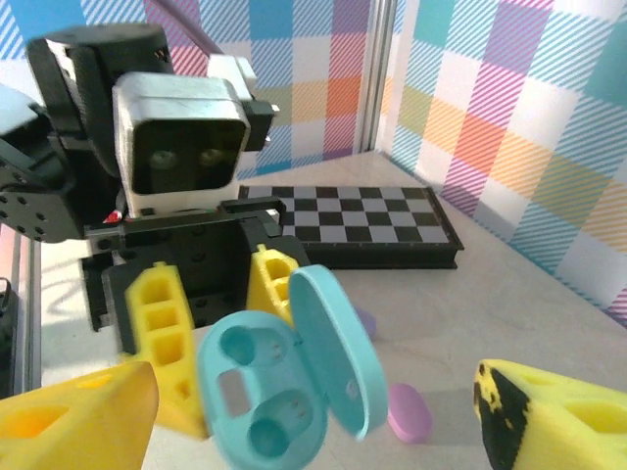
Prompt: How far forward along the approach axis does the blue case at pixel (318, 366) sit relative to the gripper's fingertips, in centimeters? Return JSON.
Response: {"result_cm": 3.8}

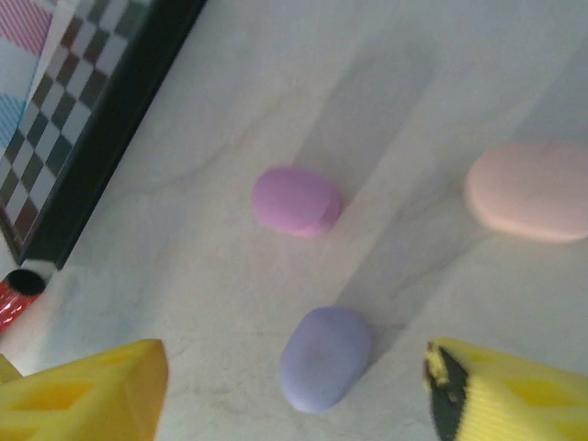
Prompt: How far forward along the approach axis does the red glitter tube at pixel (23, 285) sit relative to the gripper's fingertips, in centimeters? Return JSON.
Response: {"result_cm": 25.4}

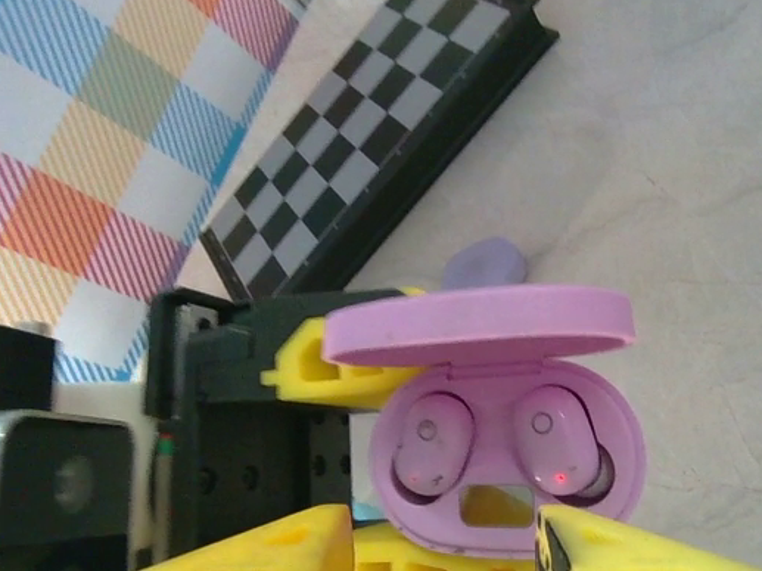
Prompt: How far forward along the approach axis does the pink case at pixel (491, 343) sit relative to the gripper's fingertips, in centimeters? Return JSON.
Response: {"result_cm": 1.6}

